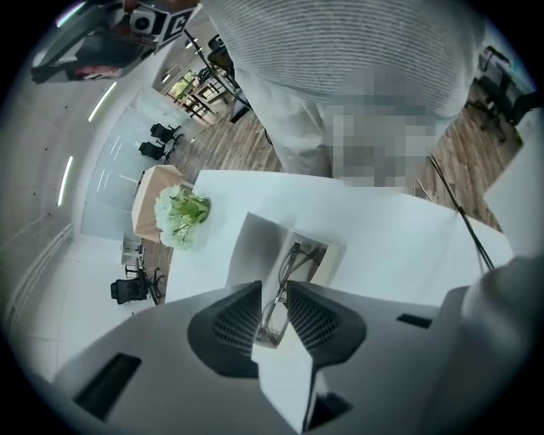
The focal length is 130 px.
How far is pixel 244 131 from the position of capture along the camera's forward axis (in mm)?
1698

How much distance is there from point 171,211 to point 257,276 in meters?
0.210

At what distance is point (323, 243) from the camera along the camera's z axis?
0.169 m

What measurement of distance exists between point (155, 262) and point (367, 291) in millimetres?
3751

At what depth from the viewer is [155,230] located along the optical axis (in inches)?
49.46

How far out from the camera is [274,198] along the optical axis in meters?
0.222

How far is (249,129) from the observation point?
1653 mm

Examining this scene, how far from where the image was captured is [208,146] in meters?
2.110

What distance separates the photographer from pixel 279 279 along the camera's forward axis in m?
0.184

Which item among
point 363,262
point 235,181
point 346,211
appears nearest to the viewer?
point 363,262

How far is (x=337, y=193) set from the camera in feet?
0.576

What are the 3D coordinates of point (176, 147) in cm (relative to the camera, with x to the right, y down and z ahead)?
(-310.5, -226.6, 326.2)

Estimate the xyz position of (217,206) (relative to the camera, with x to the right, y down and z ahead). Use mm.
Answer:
(-131, -27, 288)

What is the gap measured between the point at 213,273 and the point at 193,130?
4.272 m

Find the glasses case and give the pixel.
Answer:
(254,246)

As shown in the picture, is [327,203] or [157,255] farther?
[157,255]

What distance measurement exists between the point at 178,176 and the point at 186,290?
5.227 ft

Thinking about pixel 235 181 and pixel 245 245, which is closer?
pixel 245 245
